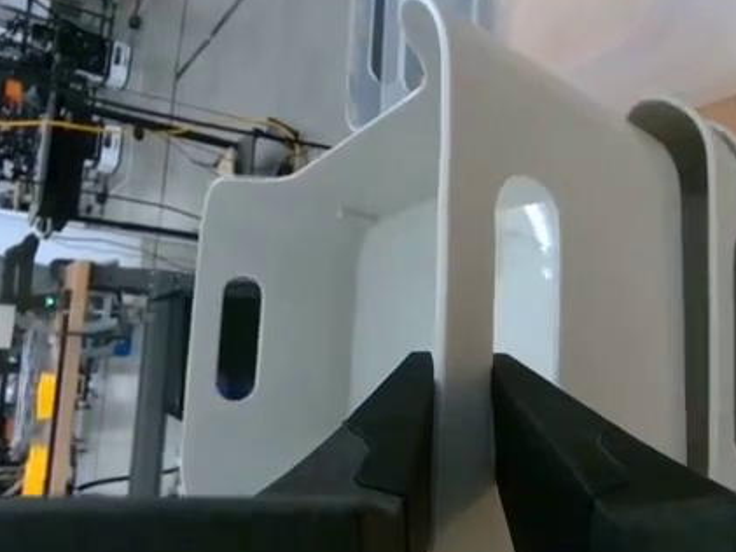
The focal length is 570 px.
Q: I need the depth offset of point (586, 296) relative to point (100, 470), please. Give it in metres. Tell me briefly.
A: Something like -3.32 m.
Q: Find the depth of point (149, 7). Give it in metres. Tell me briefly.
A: Point (149, 7) sits about 4.80 m away.
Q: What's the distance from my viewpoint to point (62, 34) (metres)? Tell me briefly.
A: It's about 4.36 m away.
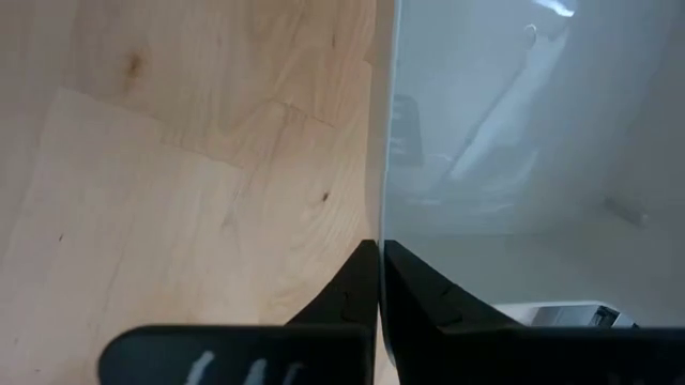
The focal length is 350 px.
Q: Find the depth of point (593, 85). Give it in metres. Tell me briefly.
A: Point (593, 85) sits about 0.16 m away.
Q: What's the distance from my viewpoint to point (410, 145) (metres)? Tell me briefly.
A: It's about 0.15 m away.
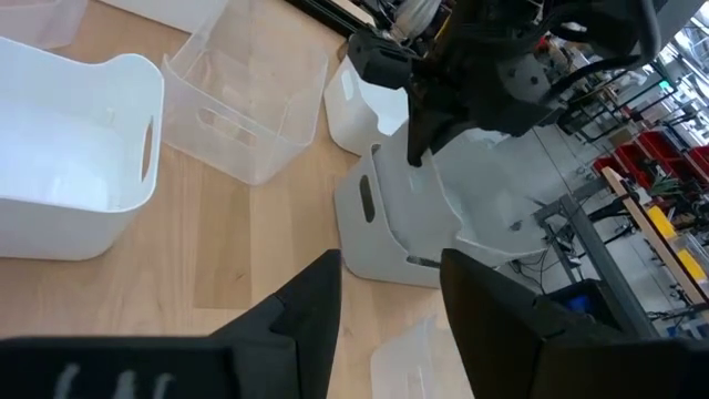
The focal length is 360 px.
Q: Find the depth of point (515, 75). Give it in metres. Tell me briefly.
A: Point (515, 75) sits about 0.24 m away.
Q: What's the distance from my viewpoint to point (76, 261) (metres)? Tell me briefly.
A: It's about 0.24 m away.
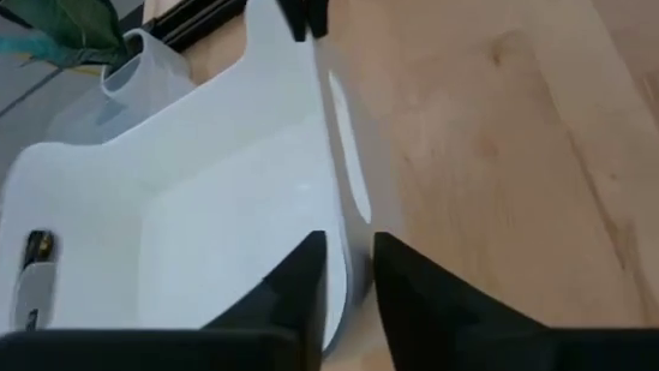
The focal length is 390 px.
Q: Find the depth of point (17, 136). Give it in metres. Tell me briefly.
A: Point (17, 136) sits about 2.93 m away.
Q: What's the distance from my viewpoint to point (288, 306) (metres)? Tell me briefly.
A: It's about 0.06 m away.
